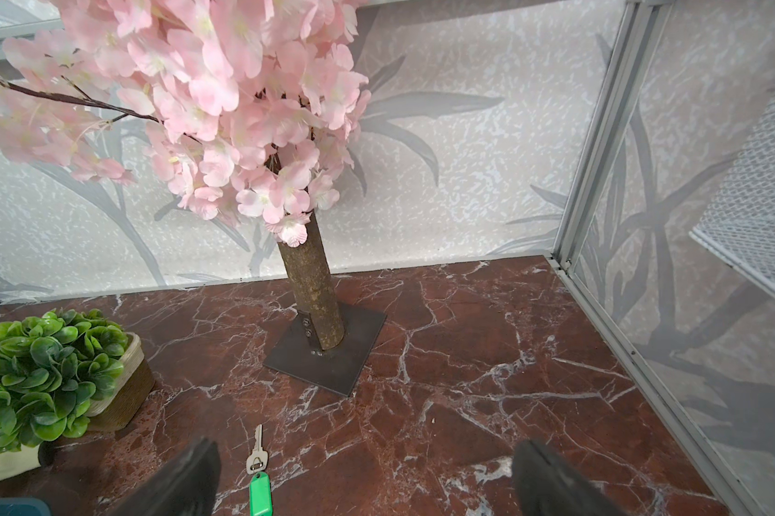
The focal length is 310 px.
[request] For alignment with the green tag @ [259, 487], would you move the gripper left or right? Return JSON.
[reply] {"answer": "left"}
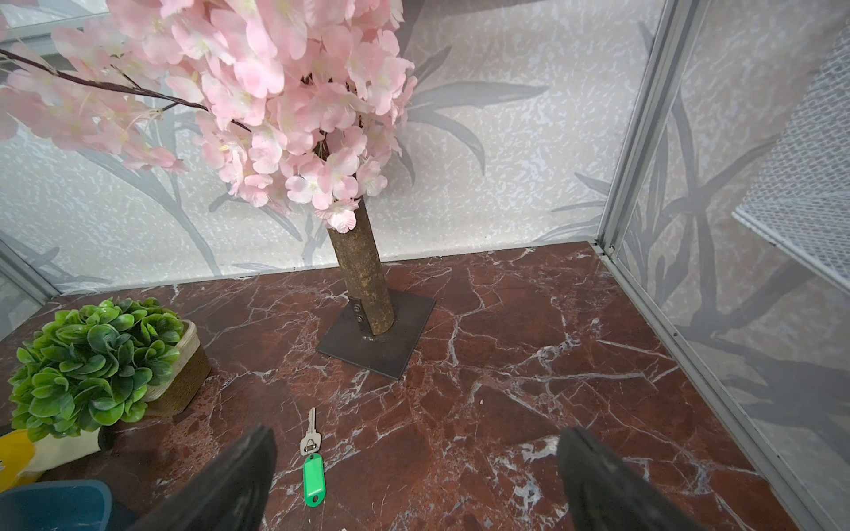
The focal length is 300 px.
[request] For alignment with the green tag @ [314, 467], would you move the gripper left or right? Return JSON.
[reply] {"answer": "left"}
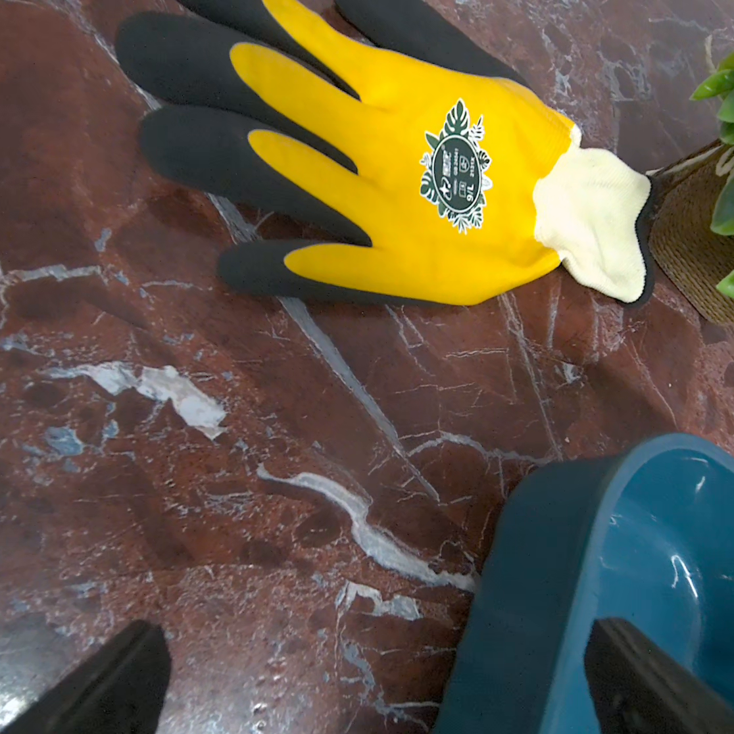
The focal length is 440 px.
[request] For alignment with the glove @ [424, 160], would you move the gripper left or right? Return JSON.
[reply] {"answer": "right"}
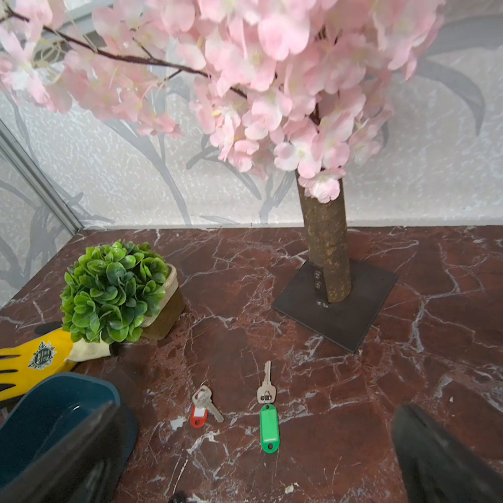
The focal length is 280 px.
[request] For alignment with the red-tagged key @ [198, 413], would you move the gripper left or right? Return JSON.
[reply] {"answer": "left"}
